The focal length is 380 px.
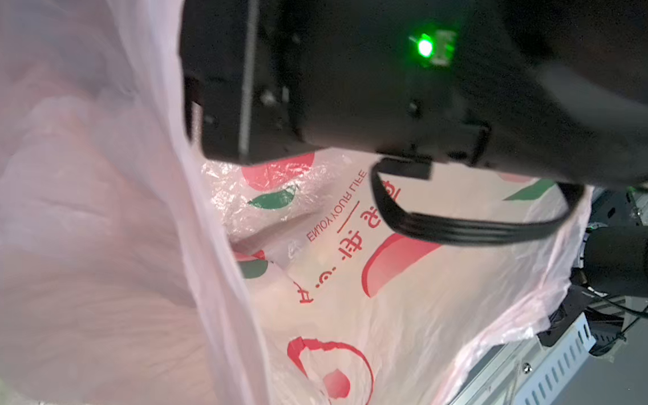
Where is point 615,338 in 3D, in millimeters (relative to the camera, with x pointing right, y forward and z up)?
(315, 448, -140)

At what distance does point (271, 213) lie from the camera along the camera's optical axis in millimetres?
259

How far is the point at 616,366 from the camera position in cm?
45.6

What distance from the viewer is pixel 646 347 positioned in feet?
1.59

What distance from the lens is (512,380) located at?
378 mm

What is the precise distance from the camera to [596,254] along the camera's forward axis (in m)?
0.41

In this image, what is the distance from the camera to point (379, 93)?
98mm

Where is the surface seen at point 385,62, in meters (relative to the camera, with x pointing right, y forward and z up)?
(0.014, 0.096, 0.031)

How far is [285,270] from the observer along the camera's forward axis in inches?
9.98

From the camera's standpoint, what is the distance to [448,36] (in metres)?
0.09

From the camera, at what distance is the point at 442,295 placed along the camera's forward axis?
0.739 ft
